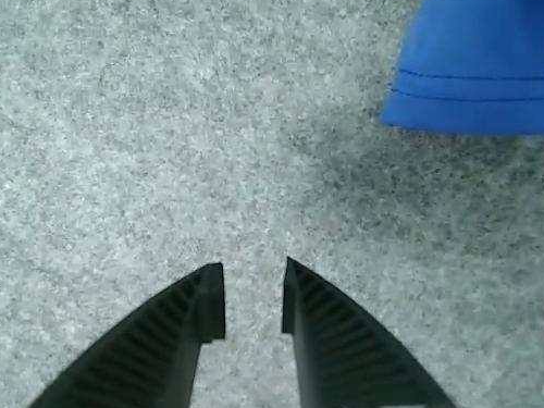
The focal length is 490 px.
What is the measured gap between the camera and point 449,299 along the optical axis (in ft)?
0.628

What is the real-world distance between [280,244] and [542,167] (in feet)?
0.321

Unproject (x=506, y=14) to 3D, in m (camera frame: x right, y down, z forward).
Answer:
(0.070, -0.056, 0.148)

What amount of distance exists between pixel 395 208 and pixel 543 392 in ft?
0.312

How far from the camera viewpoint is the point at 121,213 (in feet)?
0.616

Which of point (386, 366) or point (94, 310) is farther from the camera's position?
point (94, 310)

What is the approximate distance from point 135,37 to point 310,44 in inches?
2.46

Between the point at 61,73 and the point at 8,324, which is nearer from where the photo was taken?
the point at 61,73

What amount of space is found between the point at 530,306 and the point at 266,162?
0.373 feet

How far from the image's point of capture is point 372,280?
19.0 cm

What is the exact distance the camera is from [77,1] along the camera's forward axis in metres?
0.171

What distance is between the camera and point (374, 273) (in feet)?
0.621

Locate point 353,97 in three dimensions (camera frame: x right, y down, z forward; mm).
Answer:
(29, -38, 176)

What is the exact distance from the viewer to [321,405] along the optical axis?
0.279 ft

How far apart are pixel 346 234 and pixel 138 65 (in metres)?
0.099

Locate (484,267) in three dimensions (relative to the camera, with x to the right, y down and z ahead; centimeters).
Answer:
(7.9, 2.4, 18.8)

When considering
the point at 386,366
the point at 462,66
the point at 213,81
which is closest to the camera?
the point at 386,366

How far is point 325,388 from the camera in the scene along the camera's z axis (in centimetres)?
8.9

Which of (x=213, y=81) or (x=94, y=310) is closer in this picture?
(x=213, y=81)

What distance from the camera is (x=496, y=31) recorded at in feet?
0.493

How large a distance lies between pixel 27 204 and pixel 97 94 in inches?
2.03

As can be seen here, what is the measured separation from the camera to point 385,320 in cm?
19.4

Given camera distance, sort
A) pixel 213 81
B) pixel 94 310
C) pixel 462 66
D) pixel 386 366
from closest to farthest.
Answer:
1. pixel 386 366
2. pixel 462 66
3. pixel 213 81
4. pixel 94 310
